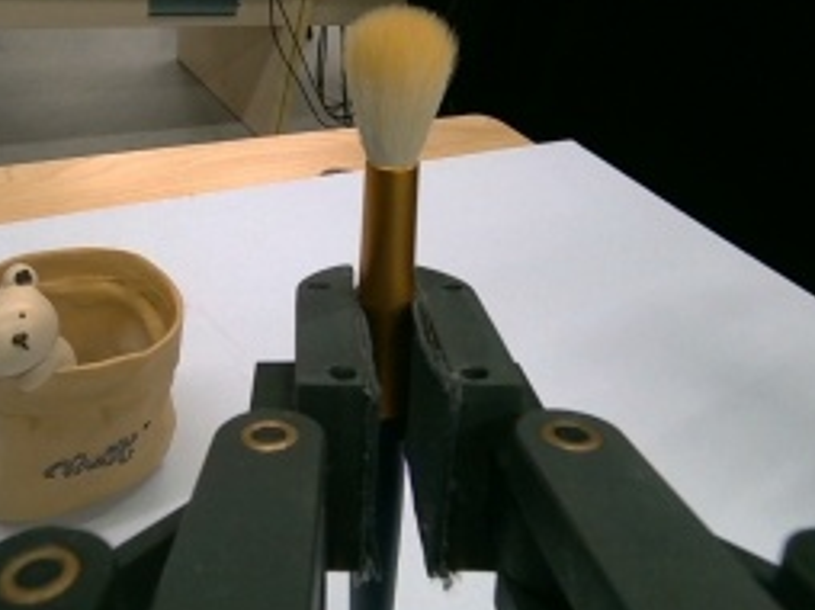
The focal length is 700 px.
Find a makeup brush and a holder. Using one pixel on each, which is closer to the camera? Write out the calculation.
Makeup brush: pixel (389, 229), depth ≈ 9.6 cm
Holder: pixel (62, 390), depth ≈ 22.2 cm
Comparison: 9.6 < 22.2
Answer: makeup brush
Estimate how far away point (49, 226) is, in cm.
39.8
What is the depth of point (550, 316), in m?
0.426
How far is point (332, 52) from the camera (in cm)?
188.0
